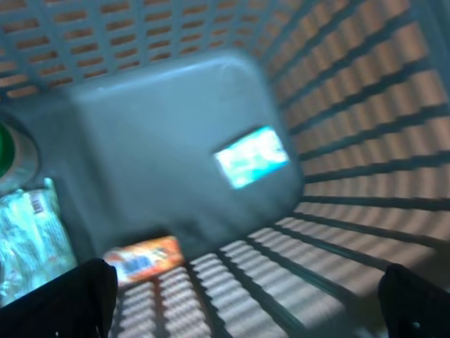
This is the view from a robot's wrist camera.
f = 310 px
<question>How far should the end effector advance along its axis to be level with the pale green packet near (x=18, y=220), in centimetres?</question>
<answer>17.2cm</answer>
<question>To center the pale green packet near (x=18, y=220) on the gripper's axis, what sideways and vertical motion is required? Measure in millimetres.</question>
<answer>223mm to the left, 102mm down</answer>
